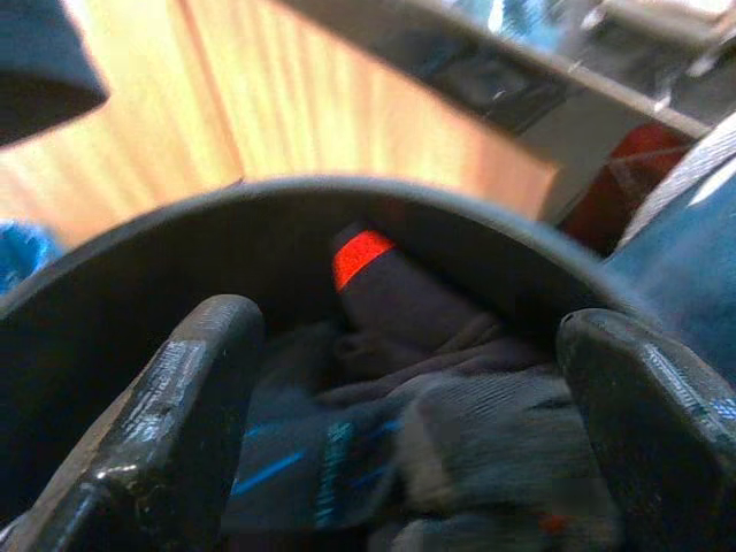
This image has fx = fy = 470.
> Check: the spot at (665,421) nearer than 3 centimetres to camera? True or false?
false
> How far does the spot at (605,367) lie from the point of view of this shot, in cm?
About 8.5 centimetres from the camera.
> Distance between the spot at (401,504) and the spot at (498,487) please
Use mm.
Estimated: 33 millimetres.
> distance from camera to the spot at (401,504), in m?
About 0.144 metres from the camera.
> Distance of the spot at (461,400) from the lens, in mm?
Close to 160 millimetres.
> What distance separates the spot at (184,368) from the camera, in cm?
Roughly 6.9 centimetres.
